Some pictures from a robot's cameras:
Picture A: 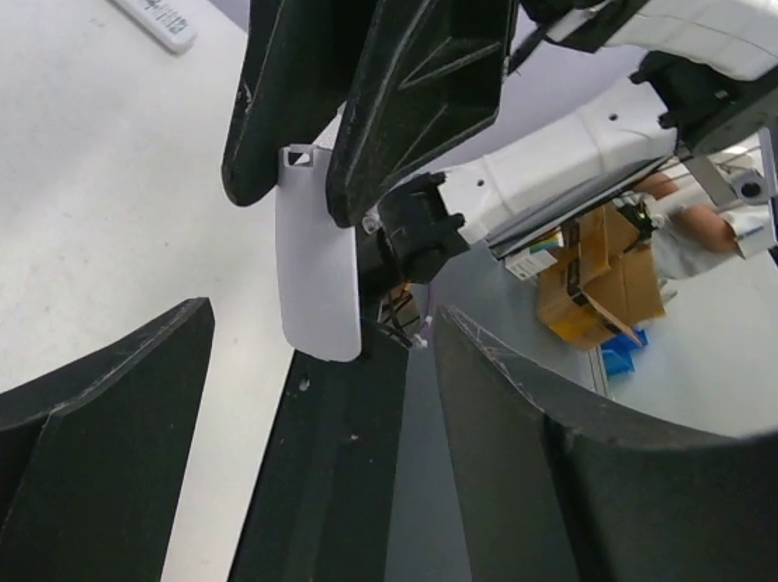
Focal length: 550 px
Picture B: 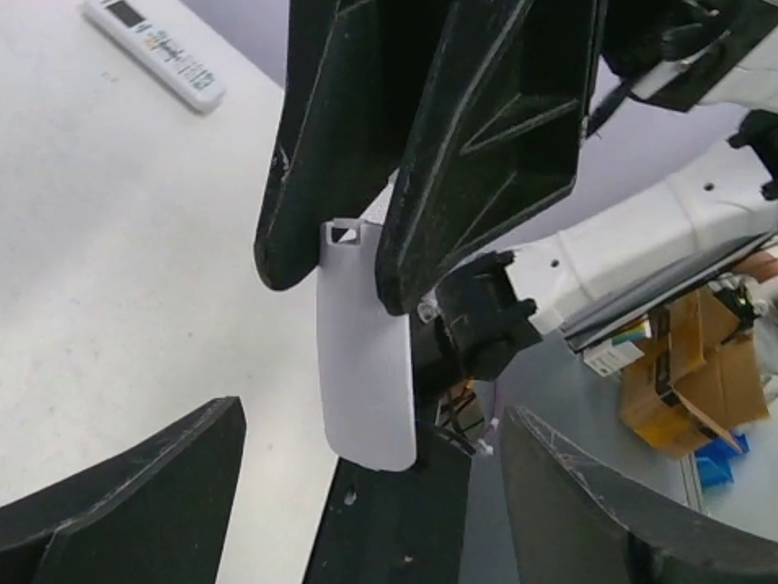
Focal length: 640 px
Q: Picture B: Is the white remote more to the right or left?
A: left
